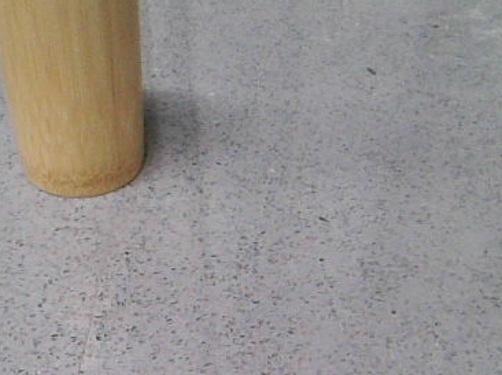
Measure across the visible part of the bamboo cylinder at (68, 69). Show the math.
Physical size ≈ 7.6 cm
Edge pixels: (2, 73), (141, 65)
Apparent size = √((141 - 2)² + (73 - 65)²) = 139 px
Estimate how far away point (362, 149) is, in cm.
44.2
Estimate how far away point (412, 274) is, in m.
0.36
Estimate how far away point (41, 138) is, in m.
0.38
